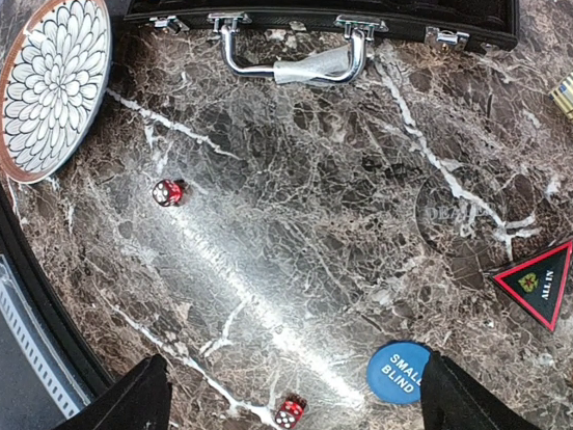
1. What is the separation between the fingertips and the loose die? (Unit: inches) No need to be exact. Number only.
8
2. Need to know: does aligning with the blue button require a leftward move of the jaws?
No.
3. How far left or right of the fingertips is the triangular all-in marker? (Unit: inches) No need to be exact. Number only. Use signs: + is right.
+6
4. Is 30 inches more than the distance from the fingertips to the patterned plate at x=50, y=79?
Yes.
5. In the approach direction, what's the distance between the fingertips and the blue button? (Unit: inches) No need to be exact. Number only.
3
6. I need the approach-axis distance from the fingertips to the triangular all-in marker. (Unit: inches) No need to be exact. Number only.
3
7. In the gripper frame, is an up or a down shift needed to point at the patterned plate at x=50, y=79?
up
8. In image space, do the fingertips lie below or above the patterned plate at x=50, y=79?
Below.
